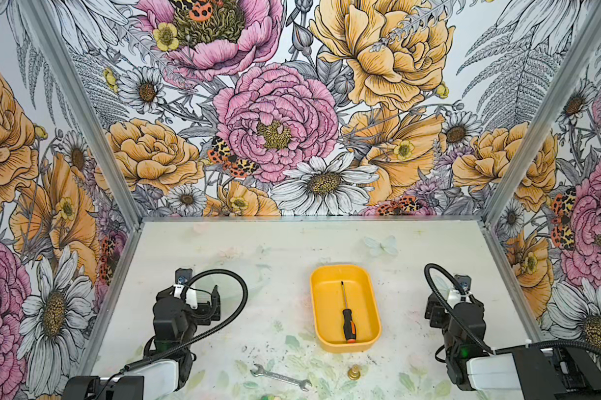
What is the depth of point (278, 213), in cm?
127.3
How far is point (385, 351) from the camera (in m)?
0.947
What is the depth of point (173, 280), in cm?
77.8
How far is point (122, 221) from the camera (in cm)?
121.6
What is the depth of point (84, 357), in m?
0.985
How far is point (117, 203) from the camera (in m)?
1.172
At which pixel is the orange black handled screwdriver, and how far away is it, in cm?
(350, 331), 94.5 cm
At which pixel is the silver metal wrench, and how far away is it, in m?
(260, 372), 0.904 m
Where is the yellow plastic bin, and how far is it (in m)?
(361, 292), 1.056 m
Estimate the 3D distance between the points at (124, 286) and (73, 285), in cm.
14.7
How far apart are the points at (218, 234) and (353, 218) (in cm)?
46.2
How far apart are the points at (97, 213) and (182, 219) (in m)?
0.280
